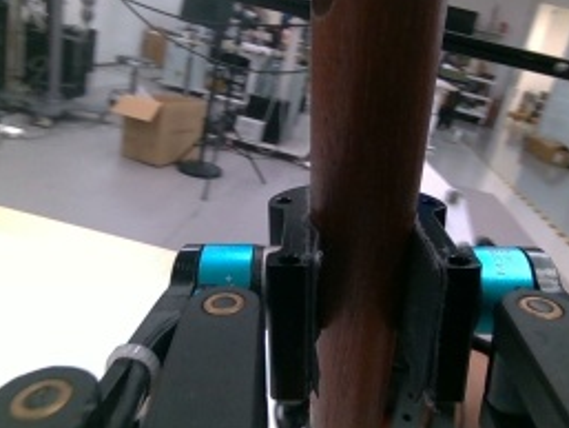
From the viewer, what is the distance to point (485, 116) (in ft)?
17.916

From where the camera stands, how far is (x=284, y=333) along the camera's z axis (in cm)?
8.0

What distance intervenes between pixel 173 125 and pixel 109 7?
5.425 ft

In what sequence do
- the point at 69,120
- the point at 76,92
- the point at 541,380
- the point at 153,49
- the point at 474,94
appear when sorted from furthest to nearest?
1. the point at 474,94
2. the point at 153,49
3. the point at 76,92
4. the point at 69,120
5. the point at 541,380

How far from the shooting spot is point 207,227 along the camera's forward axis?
88.14 inches

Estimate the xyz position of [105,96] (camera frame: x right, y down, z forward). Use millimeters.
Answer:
(-1439, -947, 3916)

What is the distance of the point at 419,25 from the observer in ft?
0.242

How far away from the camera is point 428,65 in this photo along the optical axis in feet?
0.254

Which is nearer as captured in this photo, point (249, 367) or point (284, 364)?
point (249, 367)

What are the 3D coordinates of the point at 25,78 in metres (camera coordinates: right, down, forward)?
(-1.844, -0.965, 3.479)

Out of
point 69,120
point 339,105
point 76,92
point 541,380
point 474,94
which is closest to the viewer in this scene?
point 541,380

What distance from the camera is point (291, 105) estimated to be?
3679 millimetres

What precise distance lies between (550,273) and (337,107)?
45mm

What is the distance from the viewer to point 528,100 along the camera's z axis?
5.611 metres

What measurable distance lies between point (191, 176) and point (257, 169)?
1.711ft

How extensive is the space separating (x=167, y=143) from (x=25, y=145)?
0.771m

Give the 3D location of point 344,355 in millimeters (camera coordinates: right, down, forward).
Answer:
(12, 29, 98)

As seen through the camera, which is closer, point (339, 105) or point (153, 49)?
point (339, 105)

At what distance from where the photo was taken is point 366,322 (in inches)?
3.71

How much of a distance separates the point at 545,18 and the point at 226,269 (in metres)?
6.325

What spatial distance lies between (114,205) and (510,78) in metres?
4.821

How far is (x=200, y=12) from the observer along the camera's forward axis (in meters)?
3.327

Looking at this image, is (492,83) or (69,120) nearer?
(69,120)
